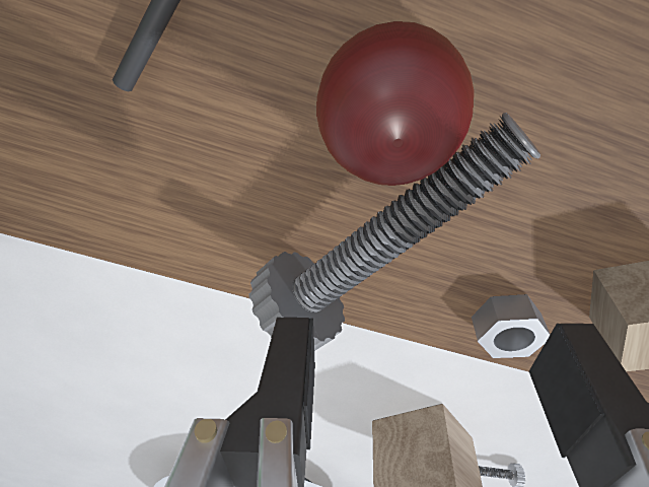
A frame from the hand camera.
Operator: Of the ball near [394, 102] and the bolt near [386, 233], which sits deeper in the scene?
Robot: bolt
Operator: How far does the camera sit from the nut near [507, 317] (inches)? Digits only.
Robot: 6.6
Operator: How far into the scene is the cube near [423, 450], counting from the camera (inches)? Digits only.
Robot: 8.7
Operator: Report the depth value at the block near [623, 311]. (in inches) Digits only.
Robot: 5.7
